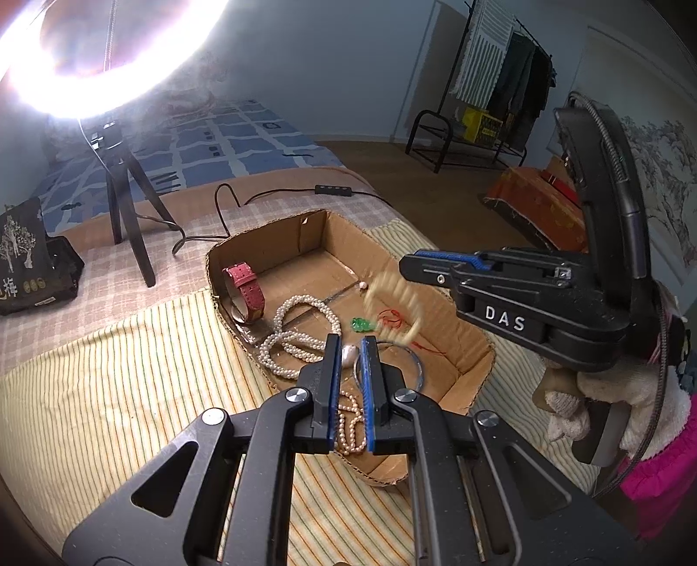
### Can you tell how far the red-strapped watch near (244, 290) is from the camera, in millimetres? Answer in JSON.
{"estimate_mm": 219}

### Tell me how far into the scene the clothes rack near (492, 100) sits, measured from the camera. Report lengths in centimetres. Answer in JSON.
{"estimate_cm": 160.0}

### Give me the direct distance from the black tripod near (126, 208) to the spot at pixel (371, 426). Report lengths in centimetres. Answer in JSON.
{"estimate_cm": 32.9}

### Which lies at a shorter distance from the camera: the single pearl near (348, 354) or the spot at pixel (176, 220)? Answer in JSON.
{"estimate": "single pearl near (348, 354)"}

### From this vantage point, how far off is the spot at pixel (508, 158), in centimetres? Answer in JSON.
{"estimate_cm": 253.0}

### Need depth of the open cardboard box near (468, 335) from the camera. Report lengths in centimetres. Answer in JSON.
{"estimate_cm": 24.3}

